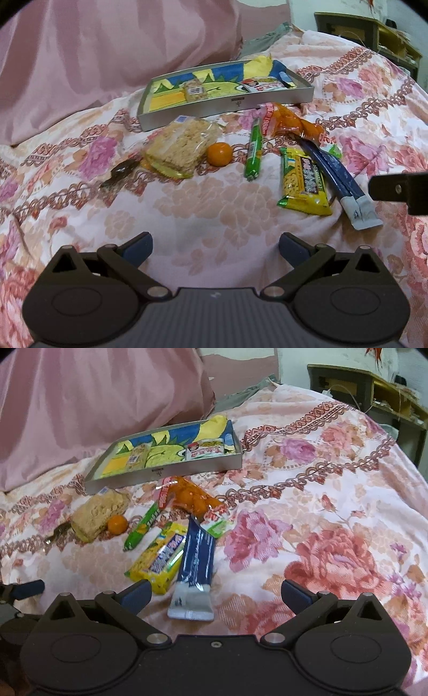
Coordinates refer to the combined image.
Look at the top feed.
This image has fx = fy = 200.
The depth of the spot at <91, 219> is 199 millimeters.
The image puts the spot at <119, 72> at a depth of 522 millimeters.
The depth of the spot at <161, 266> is 156 millimeters.
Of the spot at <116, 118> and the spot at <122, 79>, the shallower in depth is the spot at <116, 118>.
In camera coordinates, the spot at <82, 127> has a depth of 368 millimeters.
